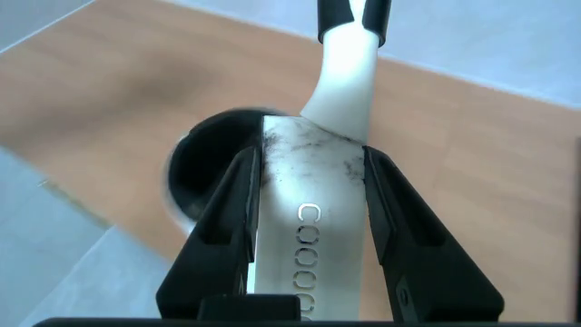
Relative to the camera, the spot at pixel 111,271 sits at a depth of 126.9 centimetres.
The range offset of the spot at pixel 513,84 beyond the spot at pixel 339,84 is 44.7 centimetres.
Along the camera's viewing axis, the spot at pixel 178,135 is 60.6 centimetres out.
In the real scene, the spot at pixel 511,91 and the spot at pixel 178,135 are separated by 67.4 centimetres, point to point.
